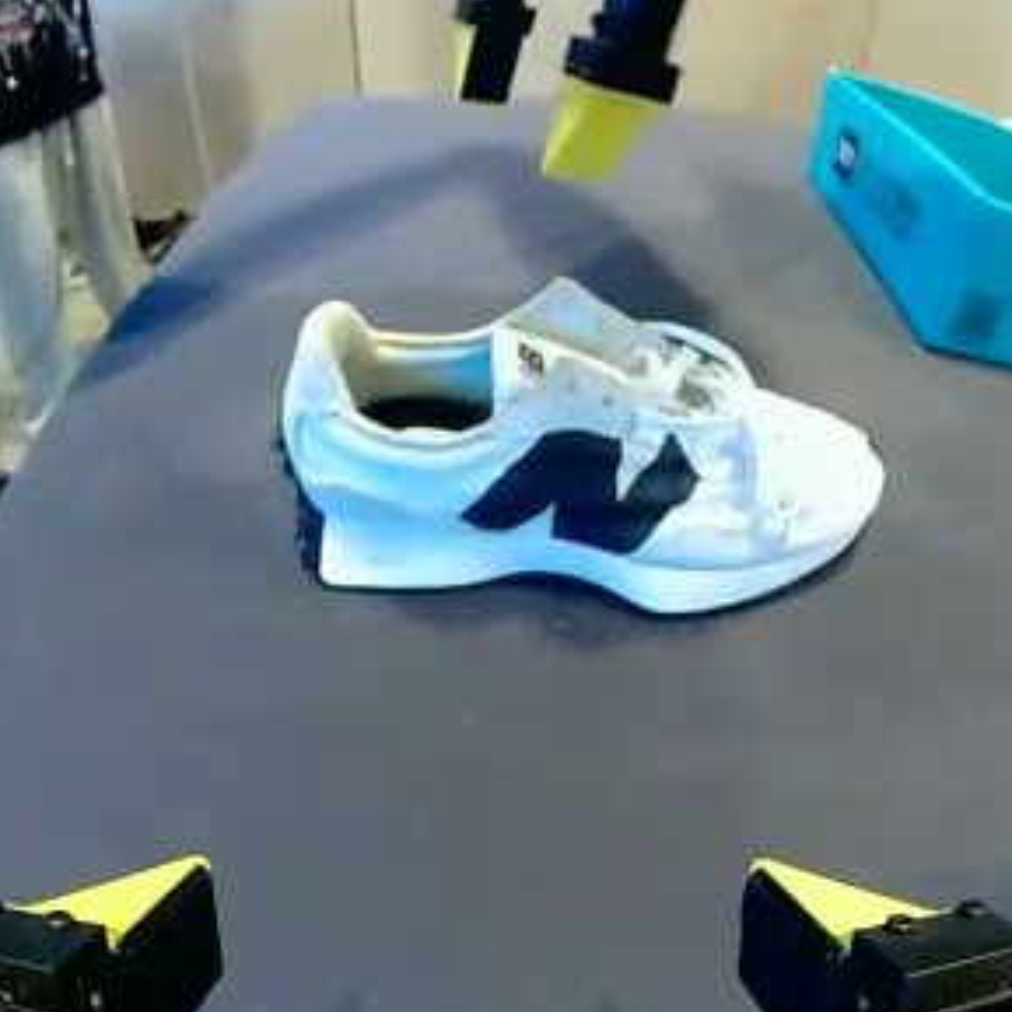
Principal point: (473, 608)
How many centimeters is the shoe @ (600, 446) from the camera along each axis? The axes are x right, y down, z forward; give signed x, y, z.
(4.7, -6.4, 29.0)
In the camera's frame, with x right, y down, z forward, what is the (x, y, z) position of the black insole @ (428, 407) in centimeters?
(-2.6, -9.5, 34.4)
